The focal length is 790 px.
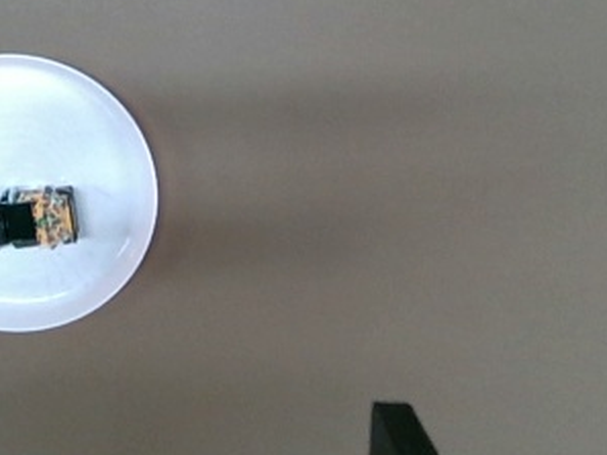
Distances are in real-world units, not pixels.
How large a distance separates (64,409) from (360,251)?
234 mm

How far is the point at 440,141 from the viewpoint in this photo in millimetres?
541

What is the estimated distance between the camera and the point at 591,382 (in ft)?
1.998

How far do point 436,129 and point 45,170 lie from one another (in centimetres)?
25.9

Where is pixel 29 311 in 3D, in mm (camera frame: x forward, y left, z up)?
(518, 182, -56)

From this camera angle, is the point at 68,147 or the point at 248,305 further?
the point at 248,305

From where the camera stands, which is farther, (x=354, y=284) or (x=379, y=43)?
(x=354, y=284)

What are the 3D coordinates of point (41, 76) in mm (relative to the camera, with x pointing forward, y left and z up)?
(475, 164, 94)

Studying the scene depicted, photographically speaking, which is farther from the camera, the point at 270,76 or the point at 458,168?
the point at 458,168

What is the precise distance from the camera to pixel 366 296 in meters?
0.564

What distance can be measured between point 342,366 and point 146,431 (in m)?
0.146

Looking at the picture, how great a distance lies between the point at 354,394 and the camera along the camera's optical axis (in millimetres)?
584

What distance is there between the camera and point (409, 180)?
0.545 m

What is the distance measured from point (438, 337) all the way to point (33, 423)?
290mm

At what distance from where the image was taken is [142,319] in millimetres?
544

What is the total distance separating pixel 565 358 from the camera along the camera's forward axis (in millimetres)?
601

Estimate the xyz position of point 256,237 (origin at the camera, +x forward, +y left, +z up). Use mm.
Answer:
(540, 33, -6)

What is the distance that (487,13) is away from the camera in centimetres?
52.0

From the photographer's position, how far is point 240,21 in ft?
1.624

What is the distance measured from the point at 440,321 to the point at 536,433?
11.5 cm

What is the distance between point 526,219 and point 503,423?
151 mm
